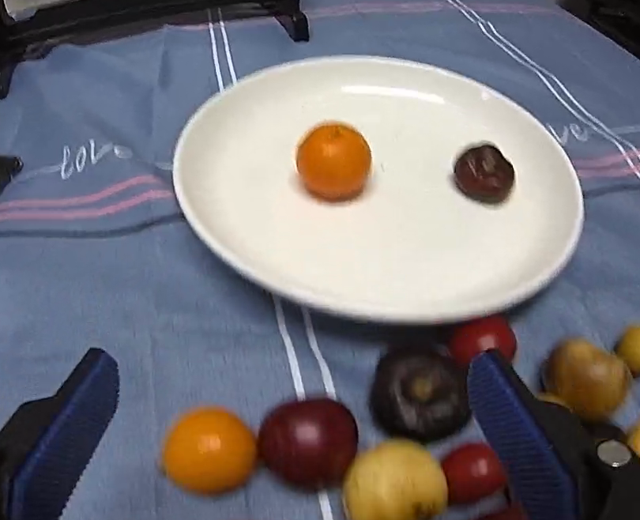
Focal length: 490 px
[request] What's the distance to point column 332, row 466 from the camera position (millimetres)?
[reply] 171
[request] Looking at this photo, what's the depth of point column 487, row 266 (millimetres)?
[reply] 264
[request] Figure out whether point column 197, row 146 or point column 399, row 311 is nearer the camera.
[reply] point column 399, row 311
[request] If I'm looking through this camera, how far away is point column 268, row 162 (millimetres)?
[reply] 320
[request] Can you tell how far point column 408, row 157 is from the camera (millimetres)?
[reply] 330
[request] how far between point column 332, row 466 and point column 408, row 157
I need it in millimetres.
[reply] 225
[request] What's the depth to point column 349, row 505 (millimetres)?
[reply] 162
